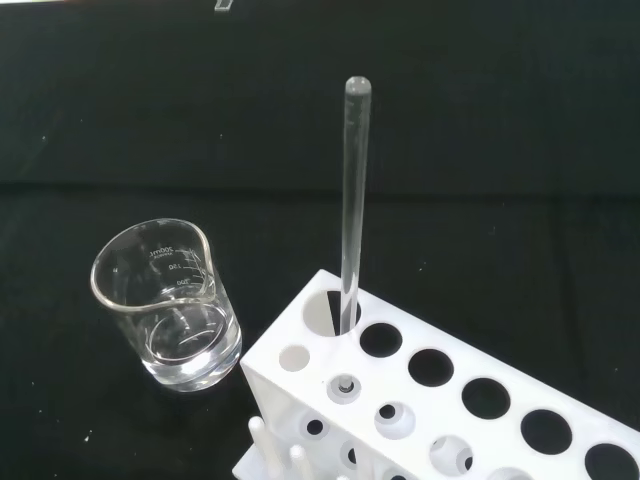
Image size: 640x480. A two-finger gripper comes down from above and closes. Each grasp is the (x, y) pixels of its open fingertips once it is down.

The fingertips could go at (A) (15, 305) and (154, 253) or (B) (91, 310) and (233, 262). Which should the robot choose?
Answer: B

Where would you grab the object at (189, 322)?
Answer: [[92, 330], [233, 260]]

